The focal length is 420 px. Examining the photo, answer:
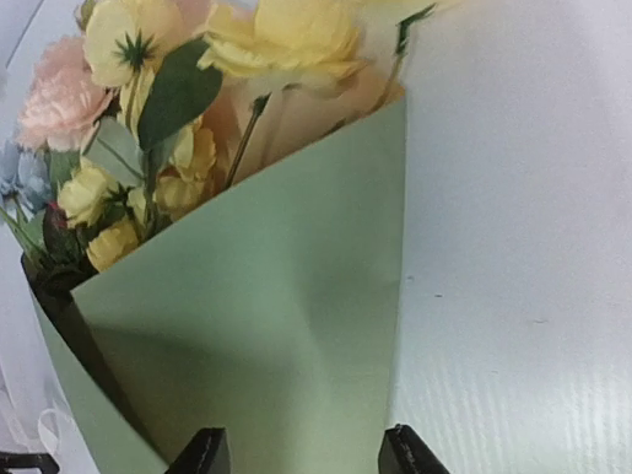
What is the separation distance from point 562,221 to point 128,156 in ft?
0.55

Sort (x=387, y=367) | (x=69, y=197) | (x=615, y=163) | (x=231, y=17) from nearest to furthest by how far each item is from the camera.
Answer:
(x=615, y=163) → (x=231, y=17) → (x=387, y=367) → (x=69, y=197)

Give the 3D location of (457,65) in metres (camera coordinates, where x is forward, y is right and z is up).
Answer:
(0.143, 0.053, 0.063)

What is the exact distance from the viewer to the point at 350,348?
0.17m

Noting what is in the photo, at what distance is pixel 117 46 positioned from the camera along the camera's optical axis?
17.6 centimetres

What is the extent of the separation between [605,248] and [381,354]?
3.80 inches

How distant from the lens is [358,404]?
0.17 m

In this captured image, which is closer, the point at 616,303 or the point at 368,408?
the point at 616,303

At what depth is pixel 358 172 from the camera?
0.498 ft

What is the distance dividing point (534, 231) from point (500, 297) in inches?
1.06

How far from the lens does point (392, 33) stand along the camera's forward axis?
15.5 cm

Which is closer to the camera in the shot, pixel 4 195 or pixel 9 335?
pixel 4 195

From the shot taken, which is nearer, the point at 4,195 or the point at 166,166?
the point at 166,166

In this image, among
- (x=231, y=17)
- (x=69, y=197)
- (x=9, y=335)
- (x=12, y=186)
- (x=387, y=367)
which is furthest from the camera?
(x=9, y=335)

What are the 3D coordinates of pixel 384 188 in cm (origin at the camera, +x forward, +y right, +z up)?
(15.7, 2.6, 1.8)

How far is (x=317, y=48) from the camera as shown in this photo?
0.14 m

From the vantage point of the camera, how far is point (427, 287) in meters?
0.16

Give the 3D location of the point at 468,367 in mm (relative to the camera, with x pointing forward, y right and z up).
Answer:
(152, 59, -51)

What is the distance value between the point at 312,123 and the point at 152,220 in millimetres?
88

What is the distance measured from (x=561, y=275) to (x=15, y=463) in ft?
1.15

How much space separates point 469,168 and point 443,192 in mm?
13

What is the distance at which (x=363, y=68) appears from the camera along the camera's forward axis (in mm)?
162

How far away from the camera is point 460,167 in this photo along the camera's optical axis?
0.483 feet
